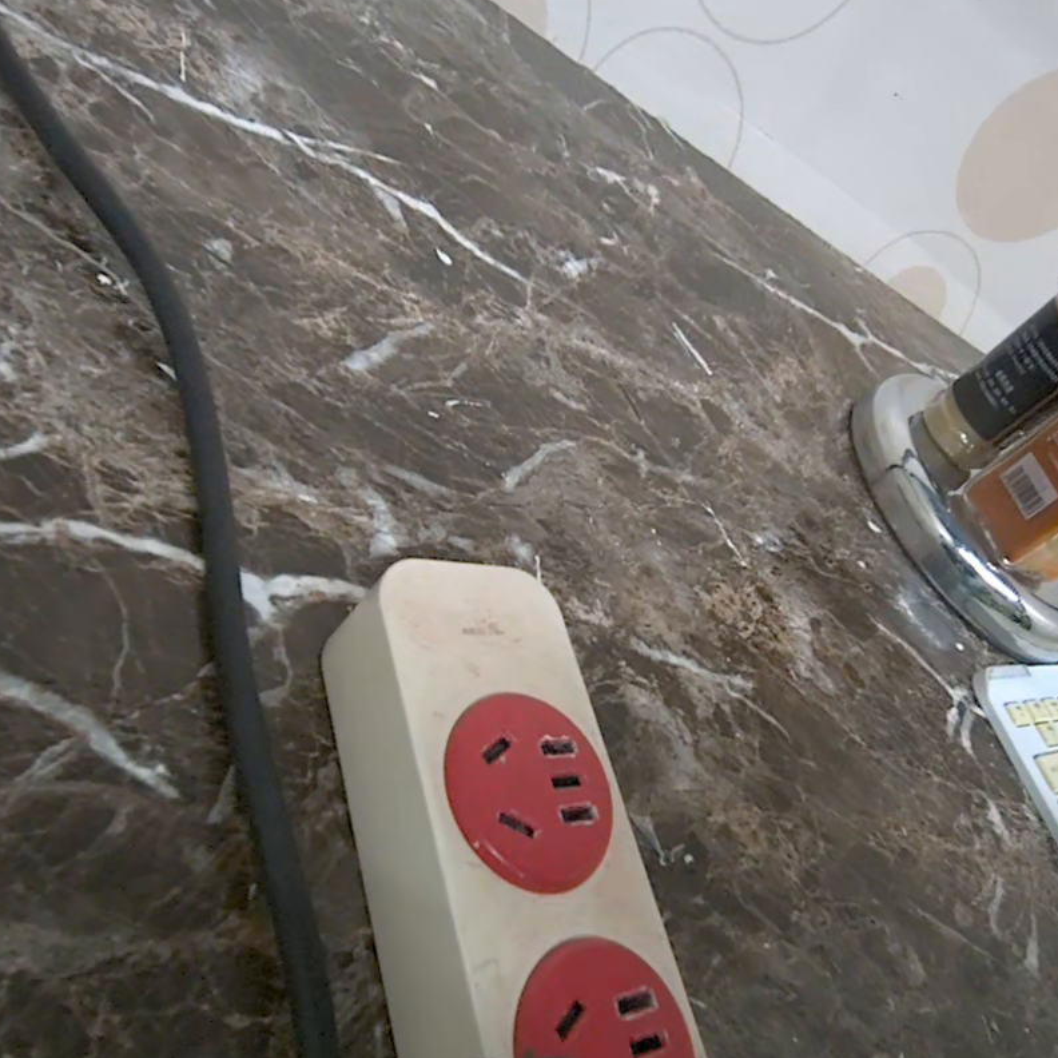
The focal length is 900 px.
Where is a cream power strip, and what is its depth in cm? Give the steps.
Location: (517, 929)
Endpoints: (397, 1052), (673, 960)
Span in the image = √((673 − 397)² + (1052 − 960)²) = 291 px
Physical span ≈ 5.2 cm
Depth = focal length × physical span ÷ span in the image = 900 × 5.2 ÷ 291 = 16.1 cm
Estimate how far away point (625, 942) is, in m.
0.163
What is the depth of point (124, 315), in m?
0.213
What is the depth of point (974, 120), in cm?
54.3
